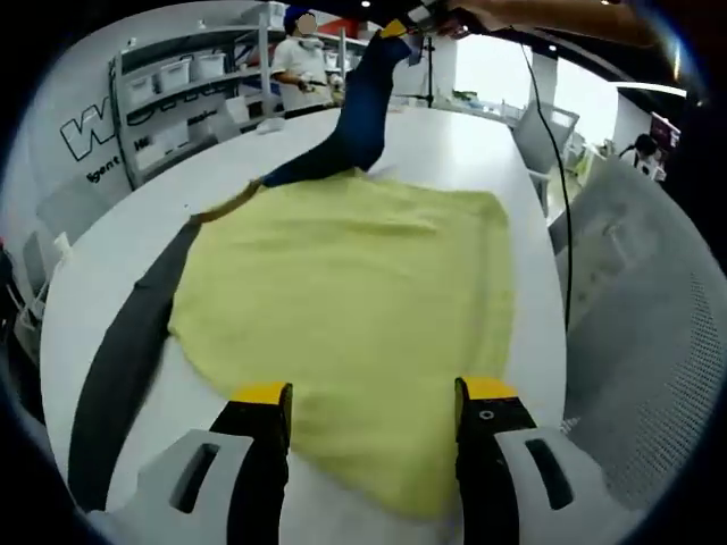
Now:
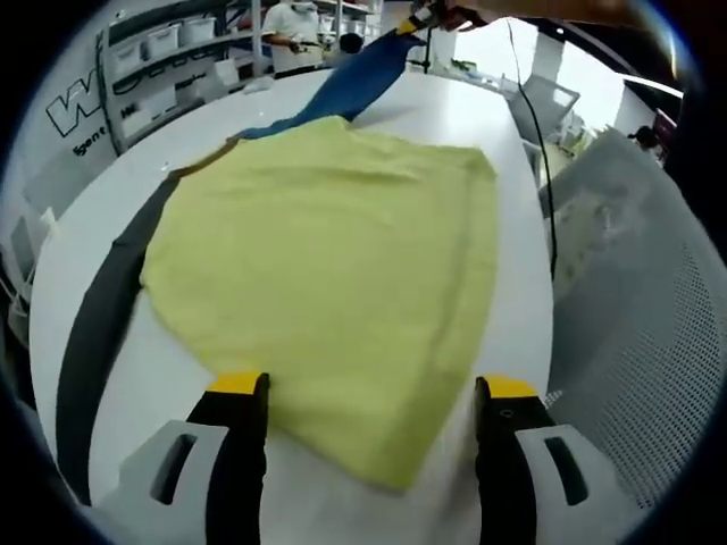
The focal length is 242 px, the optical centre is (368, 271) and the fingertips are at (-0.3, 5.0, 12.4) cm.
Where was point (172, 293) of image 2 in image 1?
[201, 342]
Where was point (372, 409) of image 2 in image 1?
[395, 447]
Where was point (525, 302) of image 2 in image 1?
[540, 343]
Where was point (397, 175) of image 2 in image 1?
[414, 226]
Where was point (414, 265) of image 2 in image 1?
[436, 319]
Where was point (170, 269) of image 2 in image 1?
[199, 319]
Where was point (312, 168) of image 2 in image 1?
[335, 222]
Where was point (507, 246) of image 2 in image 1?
[522, 290]
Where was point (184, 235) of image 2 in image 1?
[210, 285]
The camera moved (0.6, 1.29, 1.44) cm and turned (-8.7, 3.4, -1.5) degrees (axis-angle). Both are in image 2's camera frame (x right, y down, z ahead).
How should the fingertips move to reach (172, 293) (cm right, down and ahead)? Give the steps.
Same point in image 1: (201, 342)
Lens distortion: too large to triangulate
Depth ≈ 13.6 cm
Right of the camera ≈ -14.7 cm
Down from the camera ≈ 1.6 cm
From the fingertips = (right, down, depth) − fingertips = (-14.7, 1.6, 13.6) − (-0.3, 5.0, 12.4) = (-14.4, -3.4, 1.2) cm
Is that point where the fingertips would close? no
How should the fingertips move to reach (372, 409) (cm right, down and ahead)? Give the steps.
Same point in image 1: (395, 447)
Lens distortion: too large to triangulate
Depth ≈ 10.8 cm
Right of the camera ≈ 0.2 cm
Down from the camera ≈ 6.9 cm
From the fingertips = (right, down, depth) − fingertips = (0.2, 6.9, 10.8) − (-0.3, 5.0, 12.4) = (0.5, 1.9, -1.6) cm
Is that point where the fingertips would close? no
